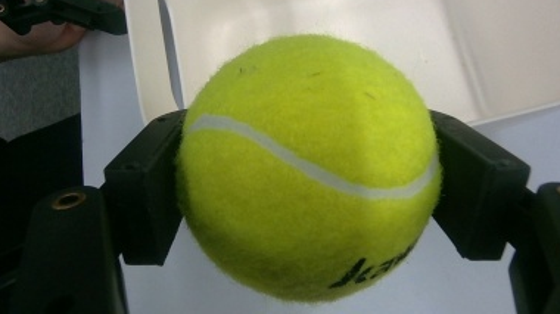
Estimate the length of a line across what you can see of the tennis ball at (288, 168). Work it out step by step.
True span ~ 6.6 cm
Edge pixels: (177, 168), (438, 168)
Span in the image = 438 - 177 = 261 px
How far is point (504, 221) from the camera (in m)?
0.08
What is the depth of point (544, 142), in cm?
27.0
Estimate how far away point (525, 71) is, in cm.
23.5
